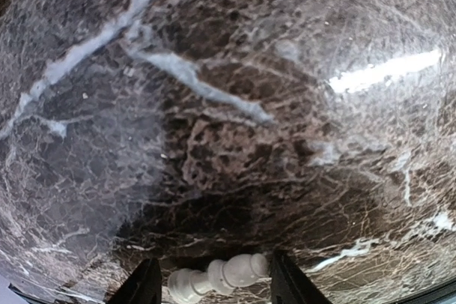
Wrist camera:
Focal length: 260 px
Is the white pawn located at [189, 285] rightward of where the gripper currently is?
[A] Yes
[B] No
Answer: B
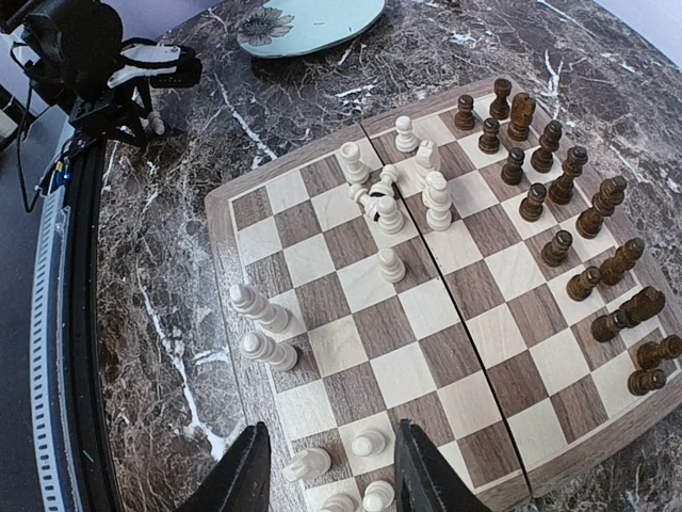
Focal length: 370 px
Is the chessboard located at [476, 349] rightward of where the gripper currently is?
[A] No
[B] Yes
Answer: B
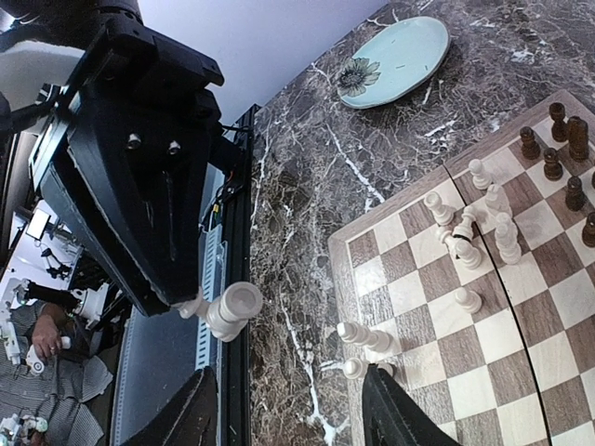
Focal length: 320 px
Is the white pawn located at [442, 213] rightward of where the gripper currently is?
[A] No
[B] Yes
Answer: B
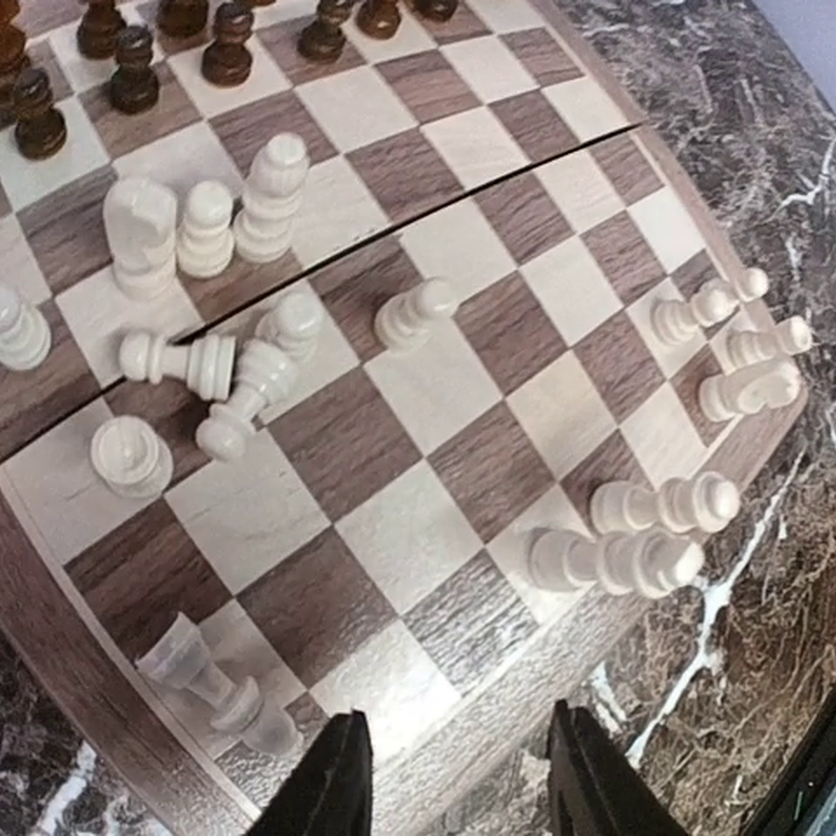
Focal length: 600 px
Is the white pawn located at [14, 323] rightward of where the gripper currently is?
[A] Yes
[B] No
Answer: B
